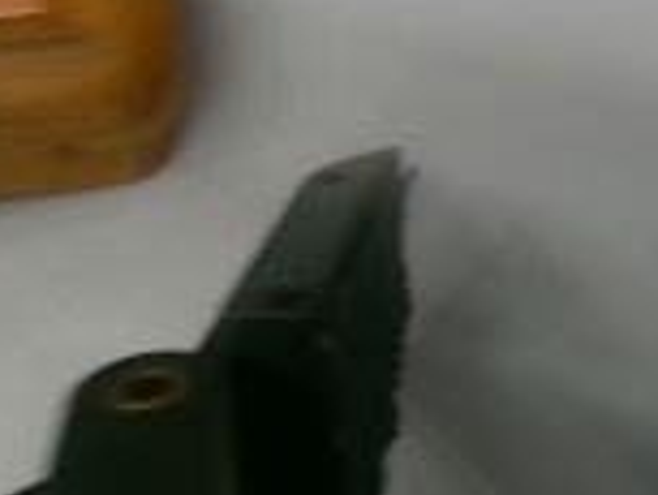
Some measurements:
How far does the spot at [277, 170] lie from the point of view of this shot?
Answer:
Depth: 126 millimeters.
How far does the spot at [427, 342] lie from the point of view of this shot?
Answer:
It's about 113 millimeters away.
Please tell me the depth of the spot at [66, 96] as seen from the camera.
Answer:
Close to 117 millimeters.
